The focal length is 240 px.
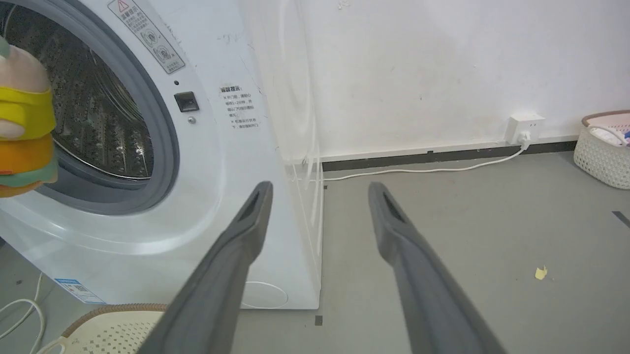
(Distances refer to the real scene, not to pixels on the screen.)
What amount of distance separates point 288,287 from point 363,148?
0.564 m

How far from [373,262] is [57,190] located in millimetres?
670

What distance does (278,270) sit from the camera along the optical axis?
44.2cm

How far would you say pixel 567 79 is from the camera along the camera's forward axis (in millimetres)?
719

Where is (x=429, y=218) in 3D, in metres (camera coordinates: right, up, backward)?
(0.338, -0.073, -0.713)

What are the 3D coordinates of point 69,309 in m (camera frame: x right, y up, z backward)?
(-0.694, -0.326, -0.641)

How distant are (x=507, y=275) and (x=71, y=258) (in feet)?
3.149

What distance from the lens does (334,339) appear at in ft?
1.656

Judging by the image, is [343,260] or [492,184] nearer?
[343,260]

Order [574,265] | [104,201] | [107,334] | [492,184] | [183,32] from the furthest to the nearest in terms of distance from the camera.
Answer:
[492,184] → [574,265] → [107,334] → [104,201] → [183,32]

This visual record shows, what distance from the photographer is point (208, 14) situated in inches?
8.50

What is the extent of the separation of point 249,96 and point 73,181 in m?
0.427

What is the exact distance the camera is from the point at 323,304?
56.6cm

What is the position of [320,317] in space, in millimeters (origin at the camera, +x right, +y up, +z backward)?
(9, -282, -545)

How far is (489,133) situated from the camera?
81.4 centimetres

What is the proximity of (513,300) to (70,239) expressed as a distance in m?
0.918

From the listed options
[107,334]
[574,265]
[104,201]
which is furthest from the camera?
[574,265]

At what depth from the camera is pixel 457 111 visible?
0.770 m

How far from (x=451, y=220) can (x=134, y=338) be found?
32.76 inches

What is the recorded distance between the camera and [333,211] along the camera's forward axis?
79.2cm

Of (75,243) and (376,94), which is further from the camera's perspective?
(376,94)

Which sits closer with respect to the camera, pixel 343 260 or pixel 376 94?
pixel 343 260

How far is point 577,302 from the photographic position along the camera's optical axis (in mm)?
485
